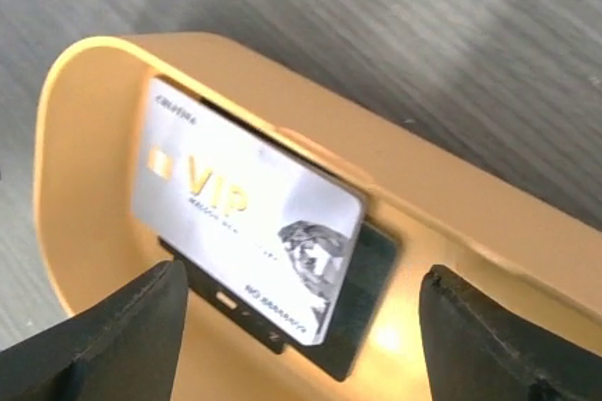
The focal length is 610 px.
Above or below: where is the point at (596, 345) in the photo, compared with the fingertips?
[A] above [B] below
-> [B]
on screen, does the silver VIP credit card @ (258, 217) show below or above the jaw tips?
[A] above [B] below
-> [A]
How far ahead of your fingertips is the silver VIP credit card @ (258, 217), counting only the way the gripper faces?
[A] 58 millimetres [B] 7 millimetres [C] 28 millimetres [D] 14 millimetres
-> [C]
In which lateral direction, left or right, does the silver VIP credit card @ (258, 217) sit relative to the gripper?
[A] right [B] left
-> [B]
